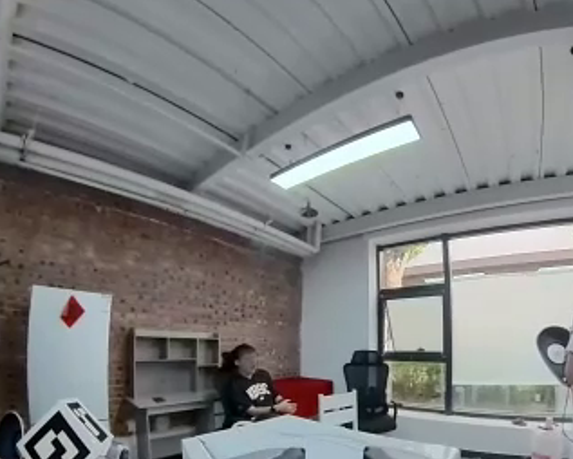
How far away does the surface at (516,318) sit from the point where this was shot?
222 cm

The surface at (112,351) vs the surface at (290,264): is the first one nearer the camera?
Yep

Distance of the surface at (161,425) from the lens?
214 cm

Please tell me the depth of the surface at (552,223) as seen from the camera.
228 cm

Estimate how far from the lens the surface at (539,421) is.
157 cm

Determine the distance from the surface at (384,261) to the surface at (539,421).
279 cm

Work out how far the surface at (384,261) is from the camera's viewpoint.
361 cm

